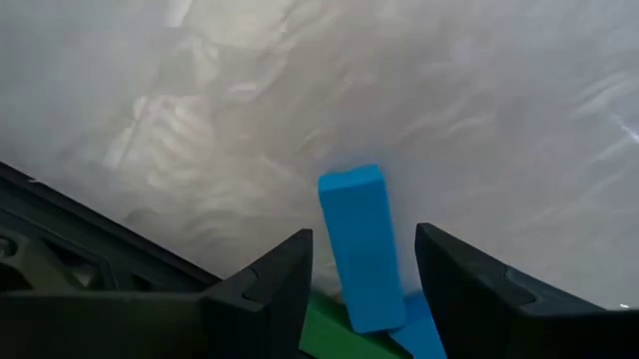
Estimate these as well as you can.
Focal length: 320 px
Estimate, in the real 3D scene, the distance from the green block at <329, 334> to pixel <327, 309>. 0.4 in
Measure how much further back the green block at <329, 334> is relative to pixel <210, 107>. 1.1 in
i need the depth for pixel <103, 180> 5.2 in
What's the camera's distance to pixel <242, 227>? 5.6 in
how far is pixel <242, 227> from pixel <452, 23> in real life 4.4 in
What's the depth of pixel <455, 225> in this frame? 5.5 in
